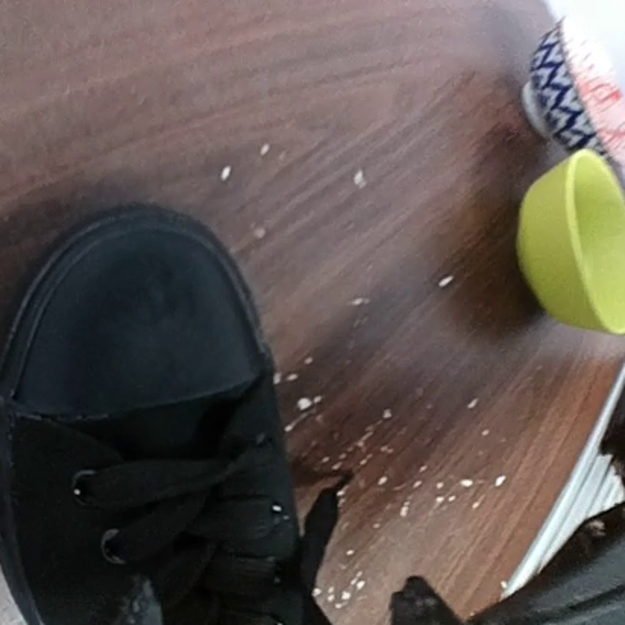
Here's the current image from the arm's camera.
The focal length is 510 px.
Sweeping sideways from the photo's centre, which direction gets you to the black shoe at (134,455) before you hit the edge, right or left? left
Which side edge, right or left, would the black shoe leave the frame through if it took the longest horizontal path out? right
